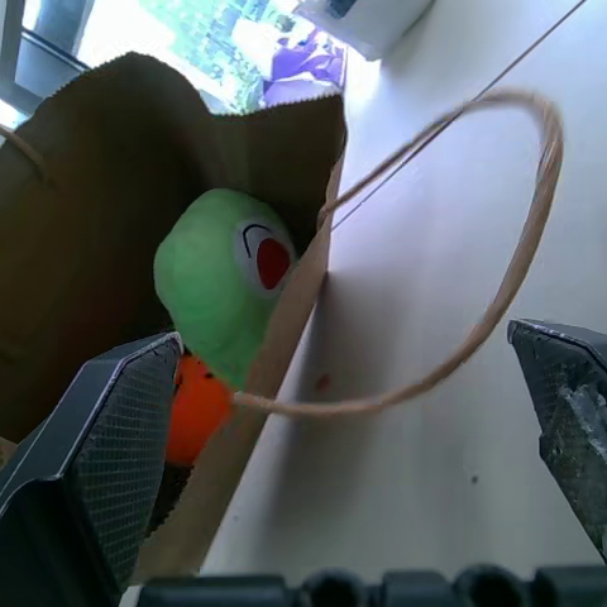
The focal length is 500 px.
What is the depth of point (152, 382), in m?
0.088
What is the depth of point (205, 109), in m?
0.243
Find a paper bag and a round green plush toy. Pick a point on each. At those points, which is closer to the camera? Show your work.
Paper bag: pixel (29, 239), depth ≈ 28.3 cm
Round green plush toy: pixel (226, 258), depth ≈ 24.1 cm
Compare the depths: 24.1 < 28.3
Closer: round green plush toy
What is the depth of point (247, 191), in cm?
27.5
